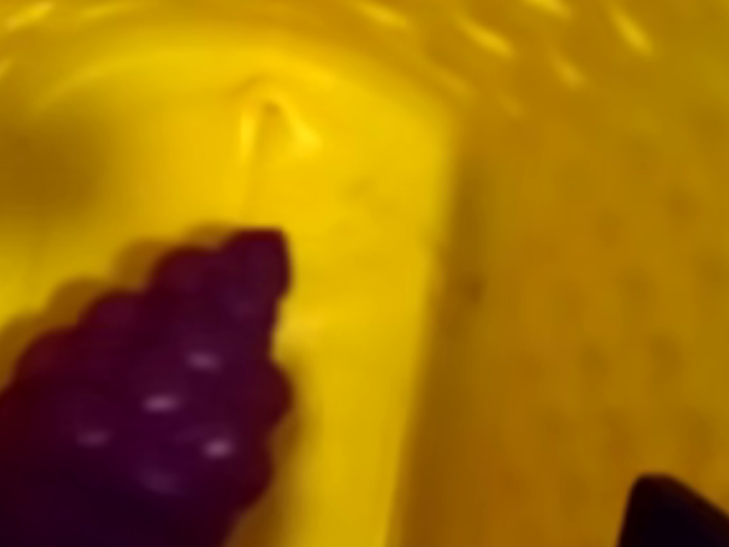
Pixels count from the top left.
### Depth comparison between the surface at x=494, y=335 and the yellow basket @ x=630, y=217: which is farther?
the surface at x=494, y=335

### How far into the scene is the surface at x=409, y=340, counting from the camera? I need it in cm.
25.7 centimetres

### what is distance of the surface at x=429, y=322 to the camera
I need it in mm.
259 millimetres

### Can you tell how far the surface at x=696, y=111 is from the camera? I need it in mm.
194 millimetres

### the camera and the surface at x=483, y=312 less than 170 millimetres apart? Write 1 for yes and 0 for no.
0

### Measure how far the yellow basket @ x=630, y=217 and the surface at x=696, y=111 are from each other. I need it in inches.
1.2 inches

